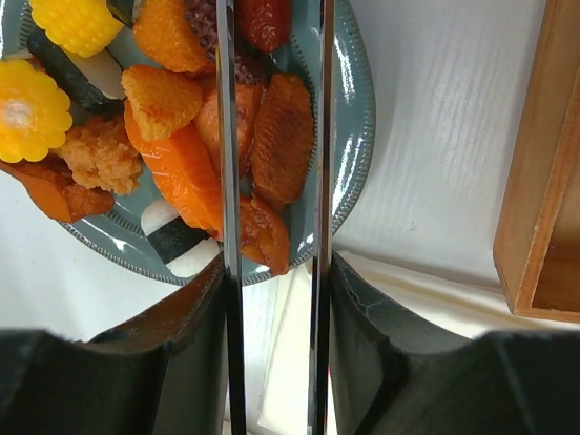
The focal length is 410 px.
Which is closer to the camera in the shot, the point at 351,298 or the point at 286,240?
the point at 351,298

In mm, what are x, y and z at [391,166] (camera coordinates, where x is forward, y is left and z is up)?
(216, -53, 27)

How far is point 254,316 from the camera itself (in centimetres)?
29.7

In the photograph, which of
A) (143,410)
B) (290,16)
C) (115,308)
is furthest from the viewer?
(115,308)

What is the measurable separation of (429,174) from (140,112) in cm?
14.4

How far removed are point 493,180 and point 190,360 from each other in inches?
7.40

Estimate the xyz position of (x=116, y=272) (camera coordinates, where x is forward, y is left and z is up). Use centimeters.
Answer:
(30.8, 13.1, -4.2)

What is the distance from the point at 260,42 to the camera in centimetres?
16.4

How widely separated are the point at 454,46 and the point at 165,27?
12.5 centimetres

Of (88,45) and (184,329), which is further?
(88,45)

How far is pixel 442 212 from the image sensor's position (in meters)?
0.22

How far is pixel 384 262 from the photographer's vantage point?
248 millimetres

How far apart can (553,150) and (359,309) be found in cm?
11.4

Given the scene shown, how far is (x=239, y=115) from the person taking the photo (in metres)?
0.19

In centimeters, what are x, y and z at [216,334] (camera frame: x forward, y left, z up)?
(9.7, 1.7, -2.8)

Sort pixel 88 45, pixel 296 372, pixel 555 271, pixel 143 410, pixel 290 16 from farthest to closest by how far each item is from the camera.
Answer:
pixel 296 372, pixel 555 271, pixel 88 45, pixel 290 16, pixel 143 410

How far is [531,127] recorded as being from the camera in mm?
176

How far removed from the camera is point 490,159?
203mm

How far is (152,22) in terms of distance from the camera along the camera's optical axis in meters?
0.16

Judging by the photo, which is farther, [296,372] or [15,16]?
[296,372]

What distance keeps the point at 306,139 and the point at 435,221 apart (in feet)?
0.29

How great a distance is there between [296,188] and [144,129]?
0.08 meters

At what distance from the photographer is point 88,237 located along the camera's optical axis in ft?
0.87
